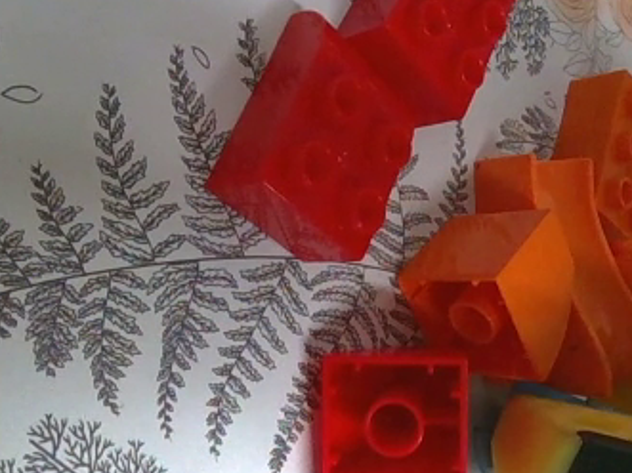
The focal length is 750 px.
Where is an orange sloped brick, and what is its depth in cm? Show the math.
Pixel: (489, 285)
Edge pixels: (401, 286), (570, 297)
Size in the image = sqrt((570 - 401)^2 + (297 - 286)^2) = 169 px
Physical size ≈ 4.1 cm
Depth = focal length * physical size / size in the image = 750 * 4.1 / 169 = 18.2 cm
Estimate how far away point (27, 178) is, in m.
0.13
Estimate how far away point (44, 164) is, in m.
0.13
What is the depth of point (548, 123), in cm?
23.5
